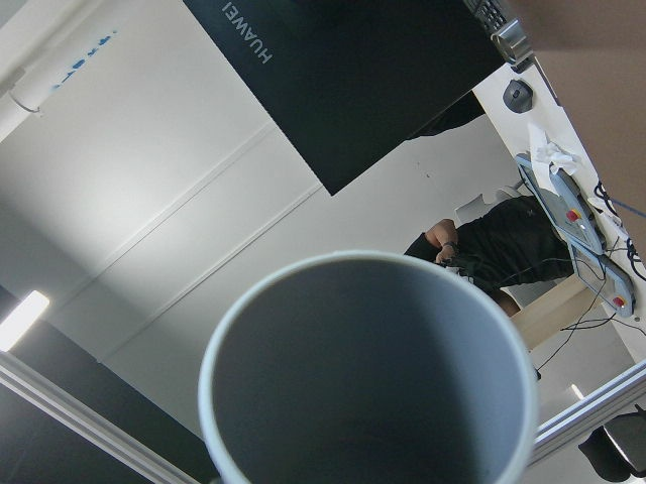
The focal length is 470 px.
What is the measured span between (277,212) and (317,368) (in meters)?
2.647

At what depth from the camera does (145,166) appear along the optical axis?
2.652m

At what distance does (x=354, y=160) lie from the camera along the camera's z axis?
70.7 cm

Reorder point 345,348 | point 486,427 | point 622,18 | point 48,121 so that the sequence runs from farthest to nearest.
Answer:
point 48,121 > point 622,18 > point 345,348 > point 486,427

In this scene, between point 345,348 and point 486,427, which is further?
point 345,348

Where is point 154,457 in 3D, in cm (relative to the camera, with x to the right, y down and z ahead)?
(-31.9, 40.9, 87.7)

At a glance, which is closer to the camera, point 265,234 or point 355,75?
point 355,75

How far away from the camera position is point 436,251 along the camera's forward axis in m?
2.061

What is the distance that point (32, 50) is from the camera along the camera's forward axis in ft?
6.437

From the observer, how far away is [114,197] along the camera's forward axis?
270.2 centimetres

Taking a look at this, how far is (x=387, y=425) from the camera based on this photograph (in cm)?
16.7

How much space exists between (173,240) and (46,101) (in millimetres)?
998

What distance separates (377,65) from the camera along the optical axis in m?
0.683

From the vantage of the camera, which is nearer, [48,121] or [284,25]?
[284,25]

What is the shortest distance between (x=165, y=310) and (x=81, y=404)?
2.223 metres

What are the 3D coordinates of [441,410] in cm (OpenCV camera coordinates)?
(3.7, 5.4, 14.8)

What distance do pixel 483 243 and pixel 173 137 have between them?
175.0 centimetres

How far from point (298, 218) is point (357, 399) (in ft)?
8.665

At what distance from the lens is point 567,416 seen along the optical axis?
3.027ft

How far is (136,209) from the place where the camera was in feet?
8.956

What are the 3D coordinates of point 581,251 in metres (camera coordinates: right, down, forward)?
(0.742, 0.032, 1.344)

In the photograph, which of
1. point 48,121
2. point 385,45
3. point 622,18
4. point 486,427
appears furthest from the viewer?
point 48,121

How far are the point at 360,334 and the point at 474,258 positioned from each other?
189.4cm
